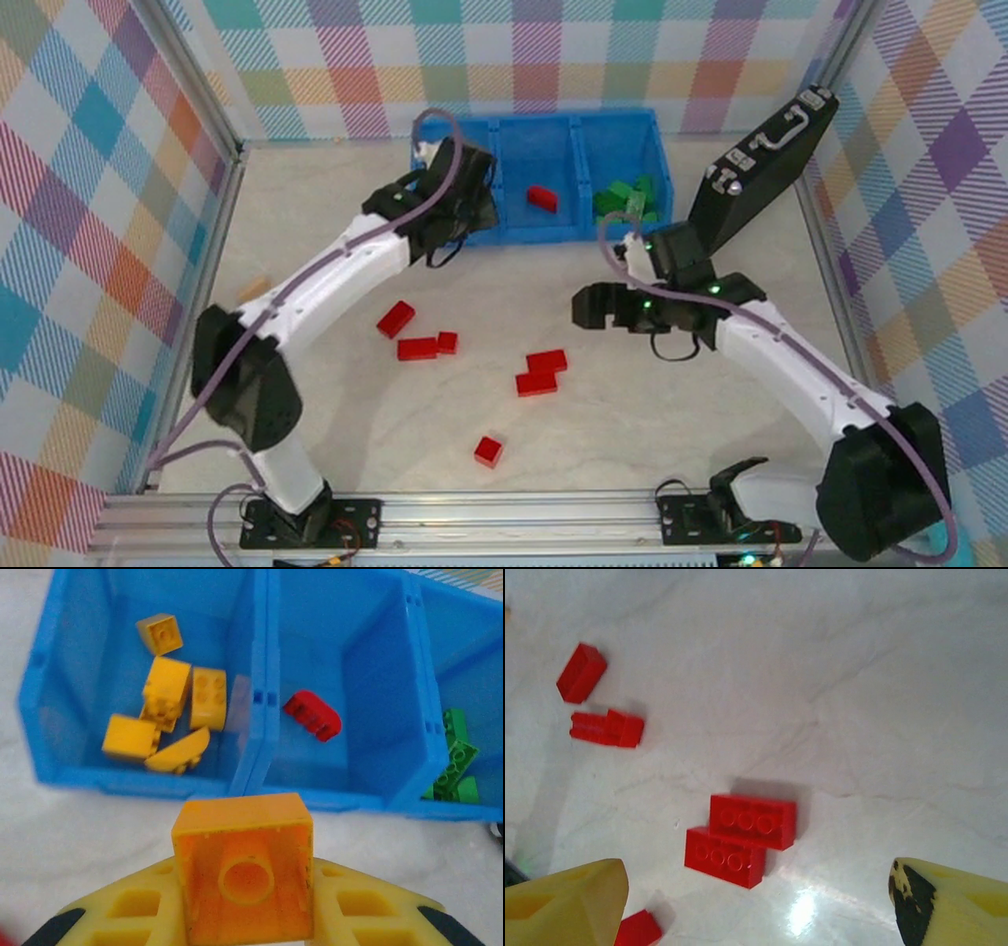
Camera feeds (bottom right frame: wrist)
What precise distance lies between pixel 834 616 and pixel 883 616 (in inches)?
1.29

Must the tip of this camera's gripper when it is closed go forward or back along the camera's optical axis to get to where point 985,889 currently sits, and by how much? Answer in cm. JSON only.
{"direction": "back", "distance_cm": 2.3}

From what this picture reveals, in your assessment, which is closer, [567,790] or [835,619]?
[835,619]

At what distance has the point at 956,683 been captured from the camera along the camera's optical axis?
0.18 metres

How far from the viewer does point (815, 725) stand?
221mm

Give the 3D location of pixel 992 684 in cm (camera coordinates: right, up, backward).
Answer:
(13.3, 4.1, -16.9)

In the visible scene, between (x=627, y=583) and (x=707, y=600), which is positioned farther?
(x=627, y=583)

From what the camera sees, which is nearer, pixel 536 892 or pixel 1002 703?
pixel 536 892

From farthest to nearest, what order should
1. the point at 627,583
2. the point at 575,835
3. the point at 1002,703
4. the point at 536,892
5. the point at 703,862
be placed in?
the point at 575,835 → the point at 627,583 → the point at 703,862 → the point at 1002,703 → the point at 536,892

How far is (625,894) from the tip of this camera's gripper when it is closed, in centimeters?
4.1

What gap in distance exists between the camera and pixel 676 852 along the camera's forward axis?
0.29 m

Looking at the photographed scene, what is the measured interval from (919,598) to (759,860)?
205 millimetres

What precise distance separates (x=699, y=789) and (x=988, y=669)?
0.22 metres

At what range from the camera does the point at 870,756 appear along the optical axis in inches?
7.92

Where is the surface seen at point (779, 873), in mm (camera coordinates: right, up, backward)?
(20, -87, -233)

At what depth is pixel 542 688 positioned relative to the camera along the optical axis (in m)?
0.42

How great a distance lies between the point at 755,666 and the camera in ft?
0.81

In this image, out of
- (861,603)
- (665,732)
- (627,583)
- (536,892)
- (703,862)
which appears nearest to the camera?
(536,892)

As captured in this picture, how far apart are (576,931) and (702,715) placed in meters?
0.22

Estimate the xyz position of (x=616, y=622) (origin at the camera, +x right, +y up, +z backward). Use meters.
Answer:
(-0.150, 0.151, -0.338)

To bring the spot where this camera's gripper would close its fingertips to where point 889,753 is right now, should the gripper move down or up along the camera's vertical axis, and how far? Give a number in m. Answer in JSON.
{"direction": "up", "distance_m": 0.038}

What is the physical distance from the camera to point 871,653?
202mm

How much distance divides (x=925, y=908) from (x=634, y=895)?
310 mm

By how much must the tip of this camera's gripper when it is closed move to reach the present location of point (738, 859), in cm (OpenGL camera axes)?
(-1.2, -3.9, -13.5)

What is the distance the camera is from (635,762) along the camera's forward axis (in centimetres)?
31.8

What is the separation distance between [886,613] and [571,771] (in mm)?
374

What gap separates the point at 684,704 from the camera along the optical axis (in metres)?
0.28
